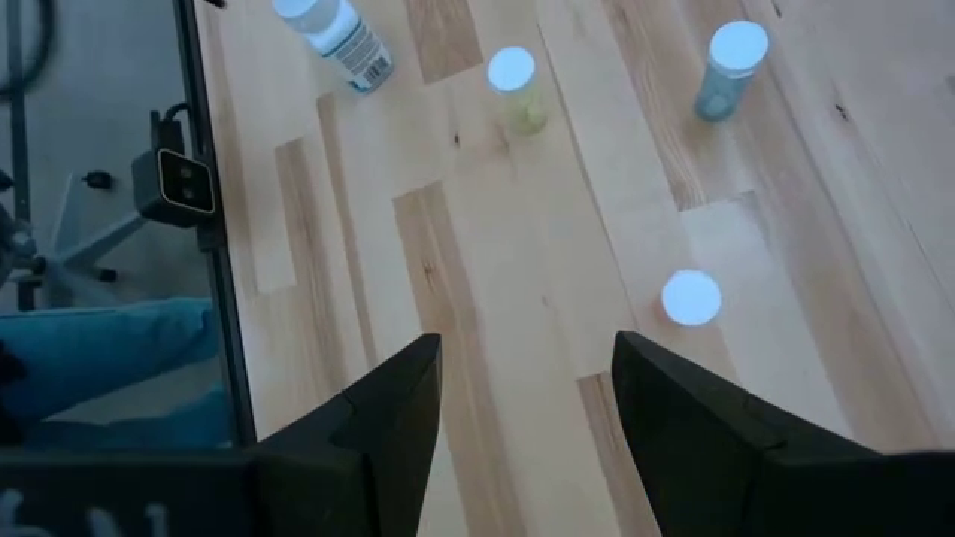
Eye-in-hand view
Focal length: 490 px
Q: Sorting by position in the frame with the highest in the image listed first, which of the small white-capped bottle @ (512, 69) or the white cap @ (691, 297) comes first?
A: the small white-capped bottle
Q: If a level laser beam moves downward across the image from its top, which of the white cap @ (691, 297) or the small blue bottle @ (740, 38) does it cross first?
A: the small blue bottle
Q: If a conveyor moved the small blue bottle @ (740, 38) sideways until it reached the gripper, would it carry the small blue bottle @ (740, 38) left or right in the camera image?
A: left
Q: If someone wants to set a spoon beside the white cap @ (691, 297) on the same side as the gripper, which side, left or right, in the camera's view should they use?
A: left
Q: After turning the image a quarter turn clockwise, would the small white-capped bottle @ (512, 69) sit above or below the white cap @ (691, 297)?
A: above
